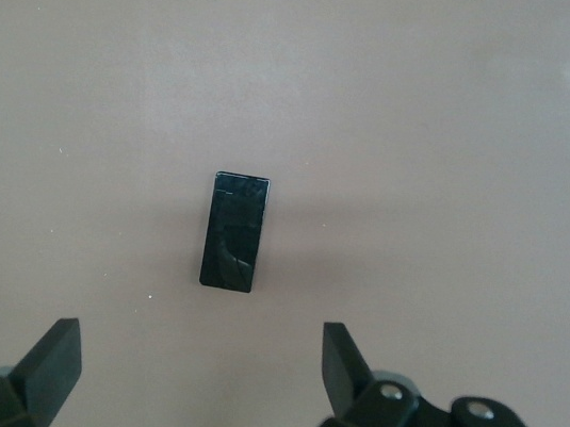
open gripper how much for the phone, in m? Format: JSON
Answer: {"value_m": 0.070}
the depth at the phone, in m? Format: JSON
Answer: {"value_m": 0.552}
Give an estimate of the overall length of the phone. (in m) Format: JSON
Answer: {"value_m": 0.157}
